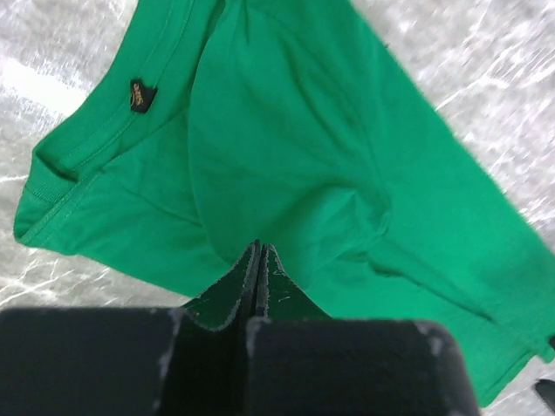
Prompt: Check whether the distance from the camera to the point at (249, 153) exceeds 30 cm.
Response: no

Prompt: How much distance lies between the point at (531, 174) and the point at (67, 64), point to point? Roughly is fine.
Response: about 38 cm

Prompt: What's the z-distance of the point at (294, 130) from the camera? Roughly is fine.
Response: about 23 cm

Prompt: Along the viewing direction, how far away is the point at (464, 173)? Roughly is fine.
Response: about 30 cm

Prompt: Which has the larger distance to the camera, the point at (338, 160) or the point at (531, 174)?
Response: the point at (531, 174)

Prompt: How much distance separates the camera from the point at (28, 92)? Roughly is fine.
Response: about 18 cm

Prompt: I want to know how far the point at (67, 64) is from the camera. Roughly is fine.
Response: about 18 cm

